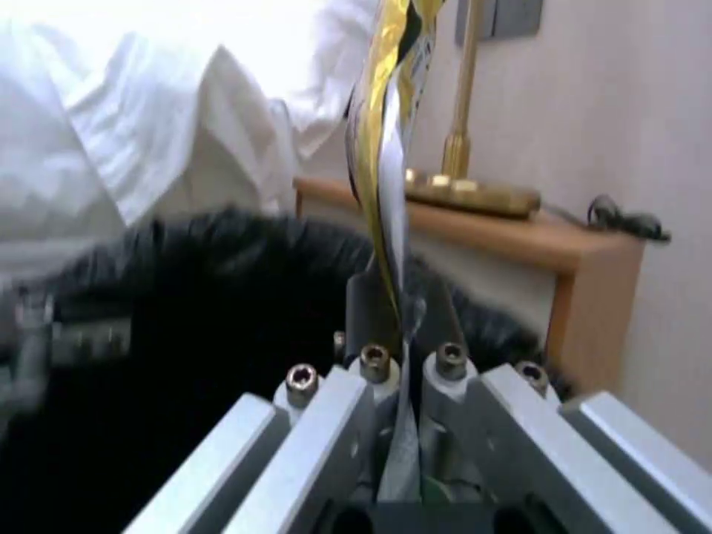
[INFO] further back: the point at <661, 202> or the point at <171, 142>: point at <661, 202>
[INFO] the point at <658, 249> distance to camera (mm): 552
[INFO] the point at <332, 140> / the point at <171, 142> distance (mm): 354
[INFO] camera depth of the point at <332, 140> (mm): 687
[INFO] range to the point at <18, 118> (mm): 357
